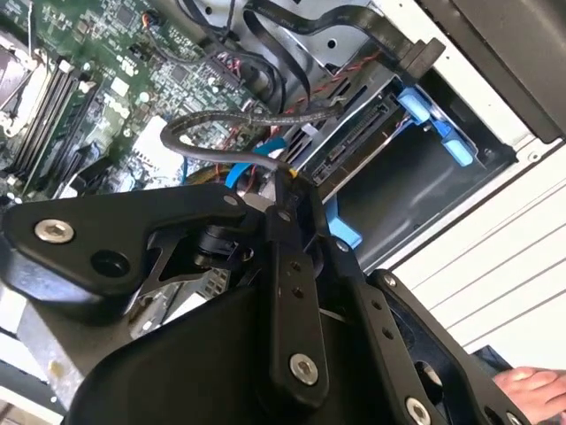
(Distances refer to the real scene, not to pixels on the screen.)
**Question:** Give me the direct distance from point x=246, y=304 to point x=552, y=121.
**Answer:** About 6.0 inches, straight-line.

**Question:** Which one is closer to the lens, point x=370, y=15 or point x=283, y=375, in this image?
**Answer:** That's point x=283, y=375.

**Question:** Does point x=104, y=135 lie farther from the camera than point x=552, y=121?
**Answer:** yes

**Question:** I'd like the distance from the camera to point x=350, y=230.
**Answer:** Somewhere near 7.9 inches.

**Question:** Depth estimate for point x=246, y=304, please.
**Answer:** Around 3.3 inches.

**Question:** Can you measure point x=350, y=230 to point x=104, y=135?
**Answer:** About 10.4 inches.

